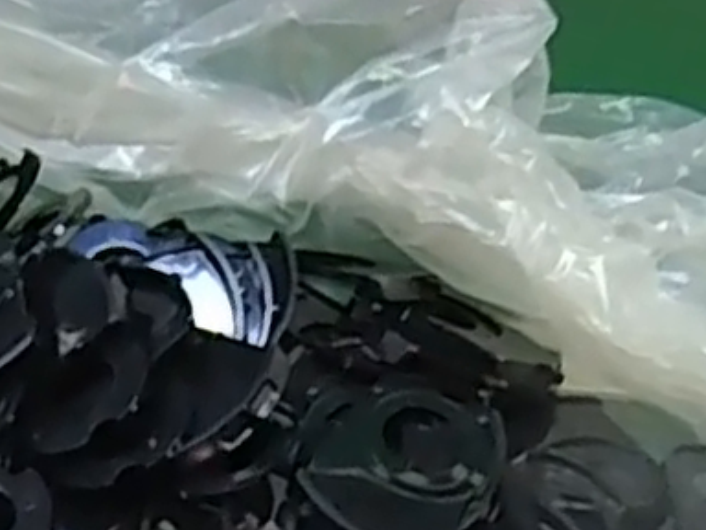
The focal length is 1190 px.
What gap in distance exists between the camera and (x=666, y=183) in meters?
0.54

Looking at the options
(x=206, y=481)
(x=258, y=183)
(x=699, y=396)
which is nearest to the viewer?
(x=206, y=481)

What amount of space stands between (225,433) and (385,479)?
58mm

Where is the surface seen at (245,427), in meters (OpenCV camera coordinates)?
(-0.037, 0.057, 0.411)

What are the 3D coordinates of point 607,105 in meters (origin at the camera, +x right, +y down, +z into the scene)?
(0.125, -0.078, 0.599)

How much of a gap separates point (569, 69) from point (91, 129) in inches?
18.81

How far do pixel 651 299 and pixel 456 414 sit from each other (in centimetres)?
9.9

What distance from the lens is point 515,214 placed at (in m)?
0.48

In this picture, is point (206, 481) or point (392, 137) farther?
point (392, 137)

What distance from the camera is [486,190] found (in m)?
0.49

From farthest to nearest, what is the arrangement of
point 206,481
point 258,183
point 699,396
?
point 258,183 > point 699,396 > point 206,481

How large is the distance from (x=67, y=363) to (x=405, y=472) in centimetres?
12.7

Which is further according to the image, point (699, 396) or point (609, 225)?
point (609, 225)

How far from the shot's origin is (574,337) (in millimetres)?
470

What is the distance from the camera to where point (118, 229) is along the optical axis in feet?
1.60

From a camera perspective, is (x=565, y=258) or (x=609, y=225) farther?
(x=609, y=225)

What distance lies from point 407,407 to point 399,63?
5.91 inches

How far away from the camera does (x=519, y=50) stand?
505 millimetres

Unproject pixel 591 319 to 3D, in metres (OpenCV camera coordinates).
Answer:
(0.090, 0.021, 0.460)

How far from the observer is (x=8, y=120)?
20.51 inches

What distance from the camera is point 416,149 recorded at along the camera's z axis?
478 millimetres

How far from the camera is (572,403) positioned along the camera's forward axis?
0.49 meters
